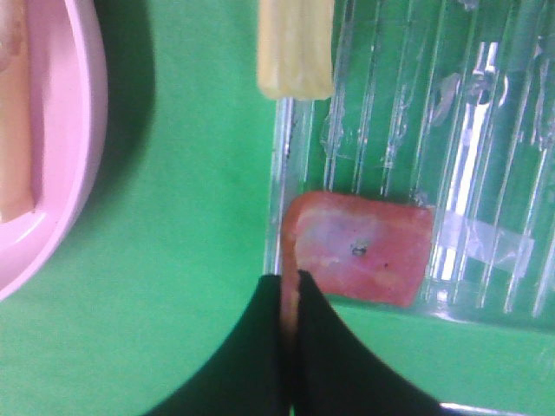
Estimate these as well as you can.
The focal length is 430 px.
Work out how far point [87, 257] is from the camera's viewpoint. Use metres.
0.197
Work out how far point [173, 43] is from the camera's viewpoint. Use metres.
0.168
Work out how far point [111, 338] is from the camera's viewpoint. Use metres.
0.208
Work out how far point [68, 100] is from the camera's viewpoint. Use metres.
0.169
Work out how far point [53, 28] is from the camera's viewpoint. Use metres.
0.162
